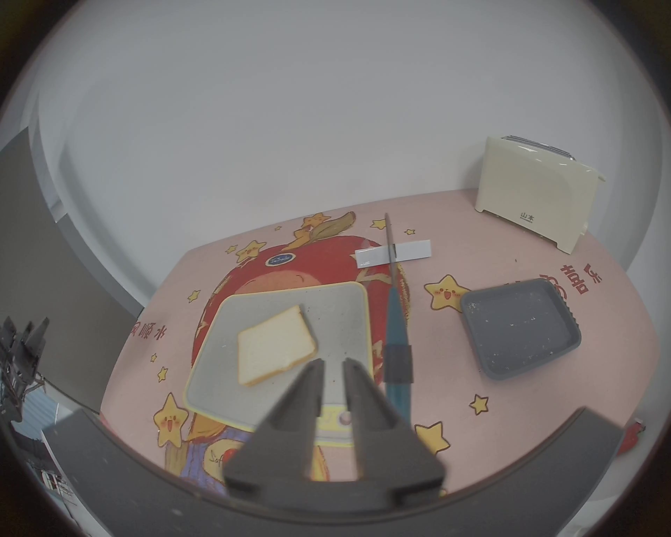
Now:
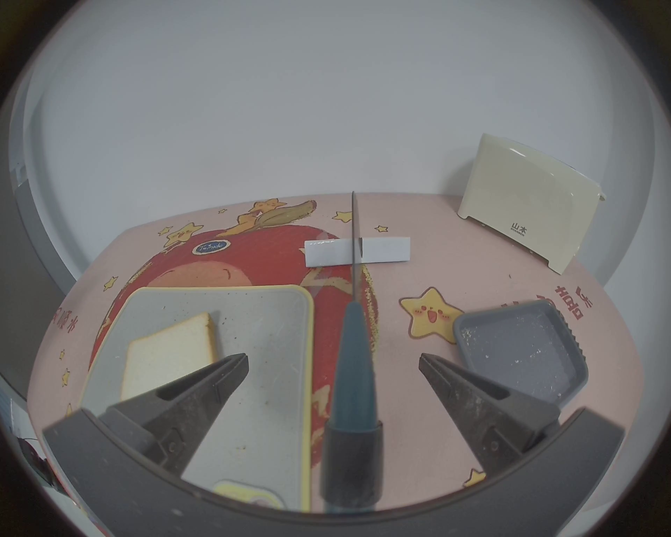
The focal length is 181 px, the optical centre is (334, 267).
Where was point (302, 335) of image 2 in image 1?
[362, 312]
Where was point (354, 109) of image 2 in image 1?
[374, 131]
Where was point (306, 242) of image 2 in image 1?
[356, 251]
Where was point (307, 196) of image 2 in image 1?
[346, 208]
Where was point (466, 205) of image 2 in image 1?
[480, 200]
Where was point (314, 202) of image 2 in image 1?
[353, 214]
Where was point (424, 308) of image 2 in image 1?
[441, 290]
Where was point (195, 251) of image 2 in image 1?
[268, 263]
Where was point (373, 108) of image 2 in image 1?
[390, 127]
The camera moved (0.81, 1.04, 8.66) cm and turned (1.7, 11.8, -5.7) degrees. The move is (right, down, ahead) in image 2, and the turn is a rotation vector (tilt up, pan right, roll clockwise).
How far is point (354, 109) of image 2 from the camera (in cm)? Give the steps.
Match in image 1: (374, 131)
Lens distortion: too large to triangulate
Depth by eye ≈ 26.6 cm
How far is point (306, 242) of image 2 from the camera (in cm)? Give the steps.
Match in image 1: (356, 251)
Lens distortion: small
With the camera's turn undone = (356, 251) rotated by (-1.7, -11.8, 5.7) degrees = (320, 257)
Disparity in y = 257 − 242 = 15 px
Pixels from centre = 257 − 267 = -10 px
Depth = (focal length × move down − pixels from centre × move ahead) / disparity = (181 × 1.04 − (-10) × 8.66) / 15 = (188.24 − (-86.6)) / 15 = 274.84 / 15 = 18.3 cm
